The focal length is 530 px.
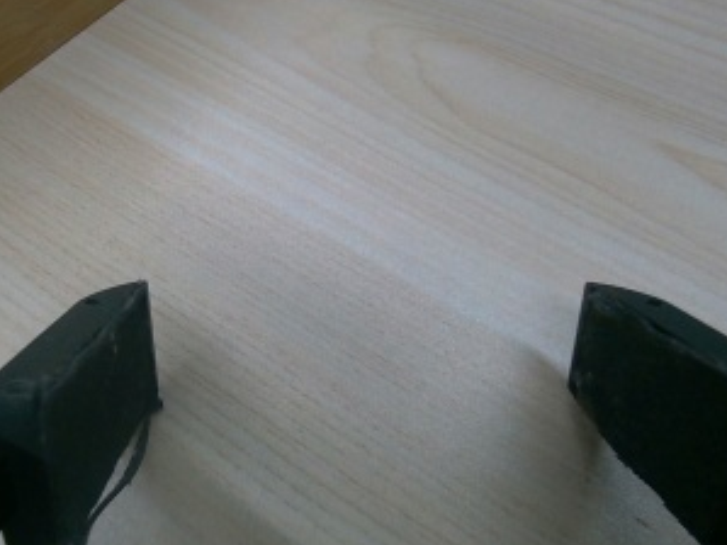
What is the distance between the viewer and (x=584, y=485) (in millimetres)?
116

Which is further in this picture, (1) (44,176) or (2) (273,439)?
(1) (44,176)

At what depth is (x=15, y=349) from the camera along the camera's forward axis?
0.354 ft

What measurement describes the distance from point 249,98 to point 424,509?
5.05 inches

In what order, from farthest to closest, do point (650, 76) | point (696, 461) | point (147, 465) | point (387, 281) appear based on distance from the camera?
1. point (650, 76)
2. point (387, 281)
3. point (147, 465)
4. point (696, 461)

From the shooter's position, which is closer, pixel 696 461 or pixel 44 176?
pixel 696 461

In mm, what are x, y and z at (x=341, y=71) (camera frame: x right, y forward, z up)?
(-8, 173, 66)

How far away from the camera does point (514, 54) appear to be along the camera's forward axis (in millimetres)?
180

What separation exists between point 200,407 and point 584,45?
16.7cm

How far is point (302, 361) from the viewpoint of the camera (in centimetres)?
12.6

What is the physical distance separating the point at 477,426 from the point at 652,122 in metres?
0.110

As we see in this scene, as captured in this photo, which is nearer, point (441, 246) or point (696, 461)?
point (696, 461)

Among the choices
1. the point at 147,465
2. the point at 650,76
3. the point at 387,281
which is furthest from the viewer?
the point at 650,76

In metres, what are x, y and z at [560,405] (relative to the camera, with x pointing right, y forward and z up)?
(0.043, 0.121, -0.029)

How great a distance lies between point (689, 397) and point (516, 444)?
1.97 inches

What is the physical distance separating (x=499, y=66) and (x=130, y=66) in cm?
12.3

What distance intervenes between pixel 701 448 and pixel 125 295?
0.280ft

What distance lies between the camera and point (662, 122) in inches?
6.57

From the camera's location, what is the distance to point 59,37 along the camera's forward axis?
6.81 inches

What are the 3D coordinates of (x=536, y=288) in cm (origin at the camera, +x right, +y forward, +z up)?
(4.3, 13.8, -0.4)

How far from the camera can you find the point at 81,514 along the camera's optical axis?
66 millimetres

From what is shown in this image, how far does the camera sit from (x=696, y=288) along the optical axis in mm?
140

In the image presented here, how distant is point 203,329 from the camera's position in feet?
0.422
